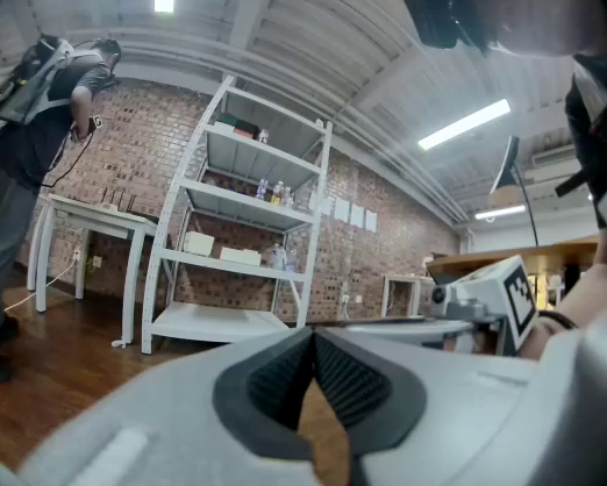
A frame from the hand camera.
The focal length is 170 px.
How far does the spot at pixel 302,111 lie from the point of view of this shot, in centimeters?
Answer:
193.6
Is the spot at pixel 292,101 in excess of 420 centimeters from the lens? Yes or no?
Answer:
no
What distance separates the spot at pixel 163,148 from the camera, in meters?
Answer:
1.230
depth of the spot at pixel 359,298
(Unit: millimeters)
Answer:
2086
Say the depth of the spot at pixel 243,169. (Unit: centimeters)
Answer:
140.0
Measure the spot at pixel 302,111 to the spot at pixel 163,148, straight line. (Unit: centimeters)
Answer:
167.8
